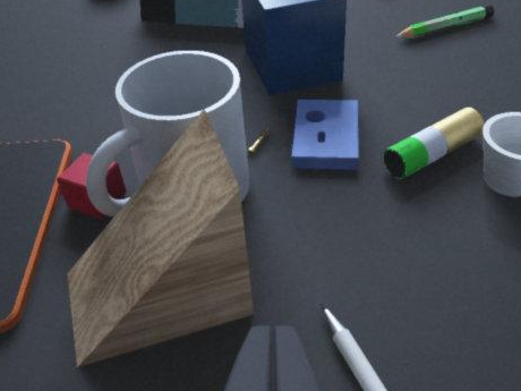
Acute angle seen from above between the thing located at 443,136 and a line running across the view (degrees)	34
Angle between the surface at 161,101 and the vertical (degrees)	0
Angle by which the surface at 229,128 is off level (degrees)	90
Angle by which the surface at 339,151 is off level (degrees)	1
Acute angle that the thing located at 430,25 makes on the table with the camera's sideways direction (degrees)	23
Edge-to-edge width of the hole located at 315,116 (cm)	1.4
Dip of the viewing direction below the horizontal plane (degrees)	43
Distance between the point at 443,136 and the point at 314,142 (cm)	8.2
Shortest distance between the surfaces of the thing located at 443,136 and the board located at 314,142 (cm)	1.6
